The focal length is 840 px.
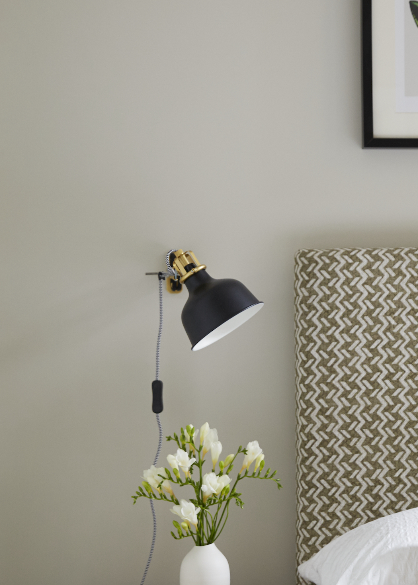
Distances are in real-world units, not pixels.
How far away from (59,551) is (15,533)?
111 mm

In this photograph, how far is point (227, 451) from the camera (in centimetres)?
197

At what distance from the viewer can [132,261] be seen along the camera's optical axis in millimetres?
1978

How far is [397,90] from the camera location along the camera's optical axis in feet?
6.49

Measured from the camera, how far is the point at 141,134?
2.00m

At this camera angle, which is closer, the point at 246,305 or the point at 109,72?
the point at 246,305

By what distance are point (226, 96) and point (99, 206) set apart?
1.30 ft

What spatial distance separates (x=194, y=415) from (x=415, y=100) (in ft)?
2.96

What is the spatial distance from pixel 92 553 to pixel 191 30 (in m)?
1.25

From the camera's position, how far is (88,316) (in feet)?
6.47

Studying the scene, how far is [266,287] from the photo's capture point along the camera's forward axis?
1981 millimetres

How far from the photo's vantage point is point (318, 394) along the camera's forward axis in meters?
1.88

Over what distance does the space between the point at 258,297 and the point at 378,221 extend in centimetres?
34

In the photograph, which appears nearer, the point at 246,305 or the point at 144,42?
the point at 246,305

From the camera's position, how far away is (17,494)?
6.41 feet

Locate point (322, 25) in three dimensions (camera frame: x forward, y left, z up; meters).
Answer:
(2.01, -0.27, 0.63)

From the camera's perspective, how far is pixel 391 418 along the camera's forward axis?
6.17 ft

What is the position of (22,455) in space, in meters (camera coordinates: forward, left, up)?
(1.96, 0.44, -0.38)

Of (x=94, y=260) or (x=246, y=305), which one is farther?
(x=94, y=260)

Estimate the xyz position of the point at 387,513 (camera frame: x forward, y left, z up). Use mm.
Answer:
(1855, -402, -497)

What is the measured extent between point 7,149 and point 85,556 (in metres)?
0.97
